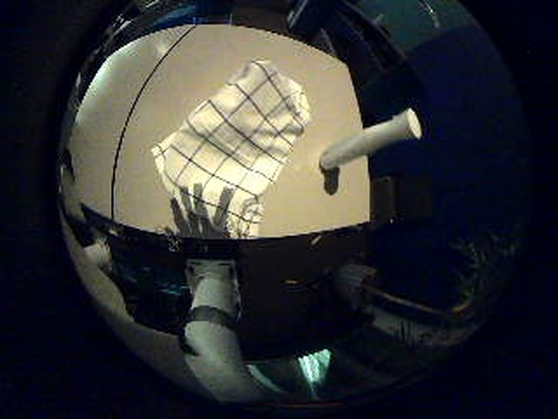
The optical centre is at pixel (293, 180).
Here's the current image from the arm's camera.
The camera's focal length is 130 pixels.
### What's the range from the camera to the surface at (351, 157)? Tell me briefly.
Looks like 30.0 centimetres.

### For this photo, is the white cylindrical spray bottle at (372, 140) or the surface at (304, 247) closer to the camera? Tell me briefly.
The white cylindrical spray bottle at (372, 140) is in front.

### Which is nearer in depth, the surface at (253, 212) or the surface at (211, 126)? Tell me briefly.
The surface at (211, 126), I think.

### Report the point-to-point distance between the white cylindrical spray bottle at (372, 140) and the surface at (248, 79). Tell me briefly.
They're about 26.1 centimetres apart.

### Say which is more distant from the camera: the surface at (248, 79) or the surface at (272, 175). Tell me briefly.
The surface at (272, 175).

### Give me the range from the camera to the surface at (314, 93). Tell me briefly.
Estimated at 42.8 centimetres.

